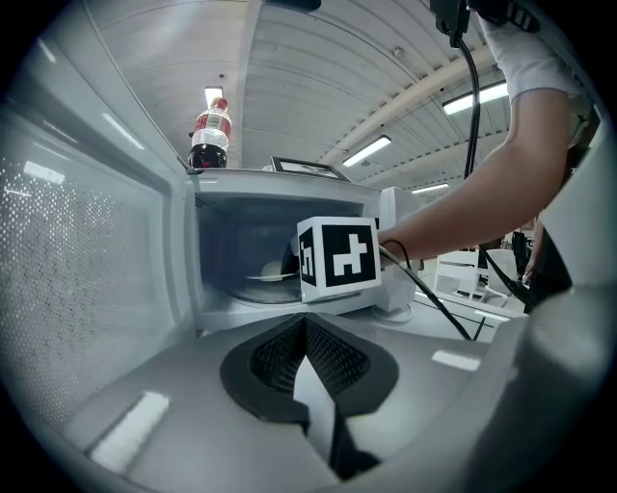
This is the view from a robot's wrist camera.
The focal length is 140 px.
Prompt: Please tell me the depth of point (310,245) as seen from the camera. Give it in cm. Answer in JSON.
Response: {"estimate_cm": 12.2}

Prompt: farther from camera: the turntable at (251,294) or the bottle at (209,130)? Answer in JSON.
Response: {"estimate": "turntable"}

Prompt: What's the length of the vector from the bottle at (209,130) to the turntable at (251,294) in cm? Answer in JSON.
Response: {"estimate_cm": 28.1}

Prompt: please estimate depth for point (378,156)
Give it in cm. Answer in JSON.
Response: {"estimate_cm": 269.7}

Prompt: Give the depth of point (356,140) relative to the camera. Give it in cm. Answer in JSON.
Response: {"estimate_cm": 212.8}

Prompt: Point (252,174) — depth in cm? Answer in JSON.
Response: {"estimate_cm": 18.8}

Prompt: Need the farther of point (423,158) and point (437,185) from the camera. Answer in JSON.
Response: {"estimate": "point (437,185)"}

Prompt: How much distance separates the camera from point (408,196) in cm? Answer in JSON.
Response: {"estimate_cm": 24.6}

